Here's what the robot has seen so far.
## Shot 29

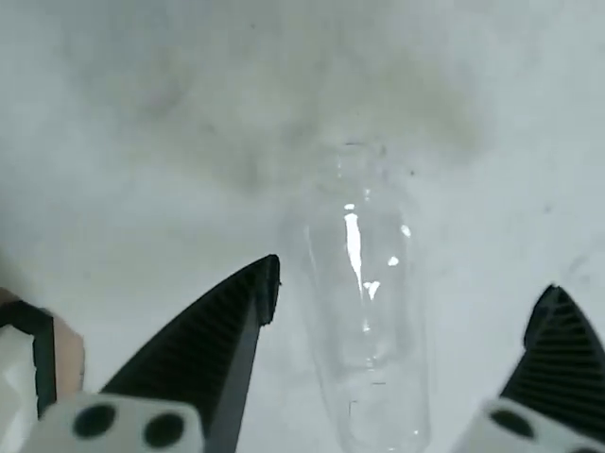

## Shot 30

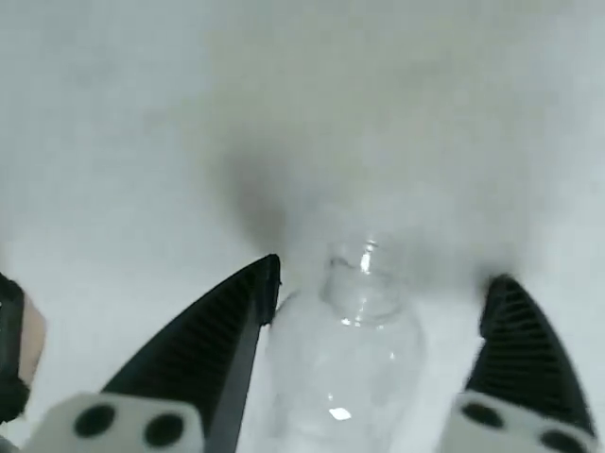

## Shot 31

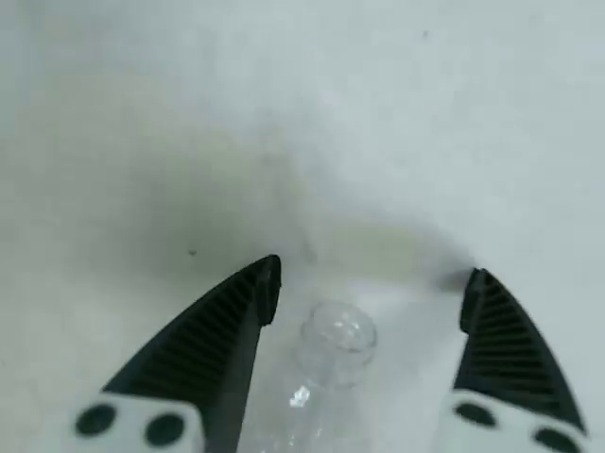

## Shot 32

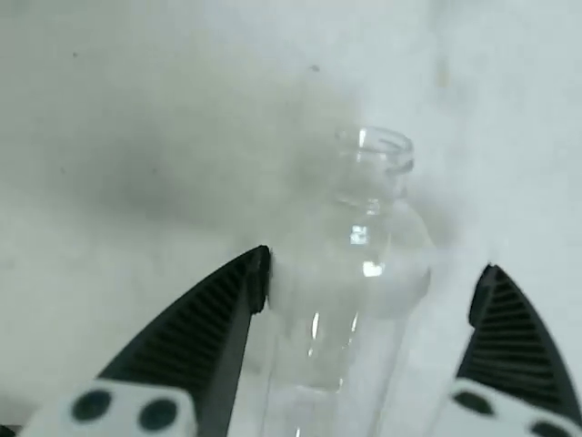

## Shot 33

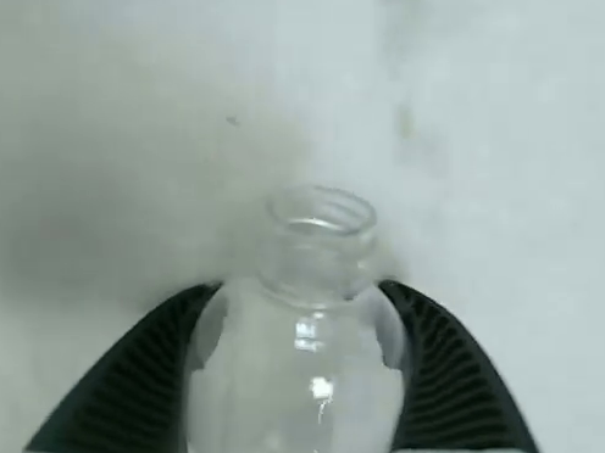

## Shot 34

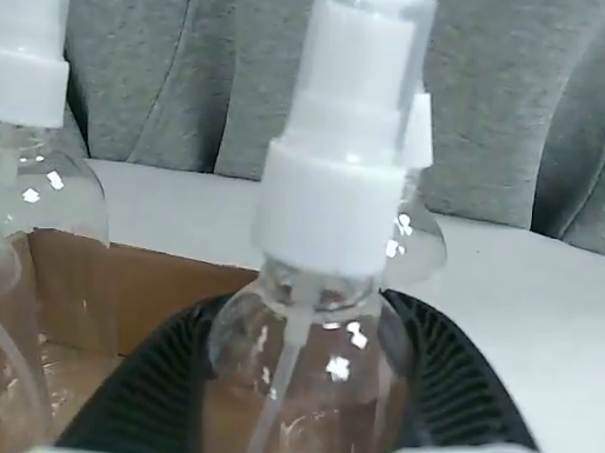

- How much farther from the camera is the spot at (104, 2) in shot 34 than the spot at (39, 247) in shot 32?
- 8.9 inches
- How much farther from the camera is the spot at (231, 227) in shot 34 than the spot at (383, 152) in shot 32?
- 8.2 inches
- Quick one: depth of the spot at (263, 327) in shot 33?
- 5.0 inches
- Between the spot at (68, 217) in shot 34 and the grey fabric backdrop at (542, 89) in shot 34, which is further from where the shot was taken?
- the grey fabric backdrop at (542, 89) in shot 34
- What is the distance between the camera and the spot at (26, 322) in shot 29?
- 6.6 inches
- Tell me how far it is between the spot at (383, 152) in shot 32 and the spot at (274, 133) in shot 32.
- 1.4 inches
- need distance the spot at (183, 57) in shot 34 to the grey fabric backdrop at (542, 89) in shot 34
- 9.7 inches
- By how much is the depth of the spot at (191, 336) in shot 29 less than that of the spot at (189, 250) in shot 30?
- 2.0 inches
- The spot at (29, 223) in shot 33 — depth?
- 5.2 inches
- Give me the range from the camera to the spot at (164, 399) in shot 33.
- 3.7 inches
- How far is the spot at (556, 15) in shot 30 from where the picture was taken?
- 3.9 inches
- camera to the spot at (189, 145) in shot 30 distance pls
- 5.2 inches
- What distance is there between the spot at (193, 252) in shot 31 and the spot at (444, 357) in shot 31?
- 3.9 inches
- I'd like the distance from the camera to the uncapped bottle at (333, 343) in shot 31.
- 6.3 inches
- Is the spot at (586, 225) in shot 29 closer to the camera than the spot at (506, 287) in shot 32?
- no
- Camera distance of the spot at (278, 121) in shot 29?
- 6.0 inches
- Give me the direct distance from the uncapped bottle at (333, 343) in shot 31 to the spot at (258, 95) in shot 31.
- 3.6 inches
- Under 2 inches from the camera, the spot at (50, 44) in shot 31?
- no
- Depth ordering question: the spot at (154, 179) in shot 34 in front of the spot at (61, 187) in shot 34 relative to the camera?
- no
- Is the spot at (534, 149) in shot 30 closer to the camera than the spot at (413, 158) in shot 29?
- yes
